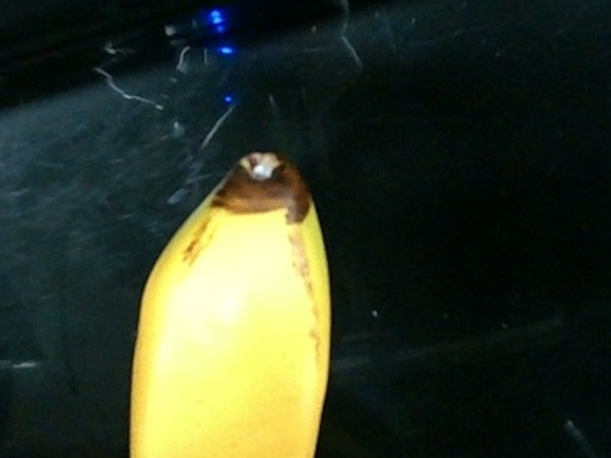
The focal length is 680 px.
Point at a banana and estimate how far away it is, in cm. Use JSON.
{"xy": [231, 366], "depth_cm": 11.2}
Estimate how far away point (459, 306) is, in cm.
19.1
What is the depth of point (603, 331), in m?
0.20
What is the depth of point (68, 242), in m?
0.18
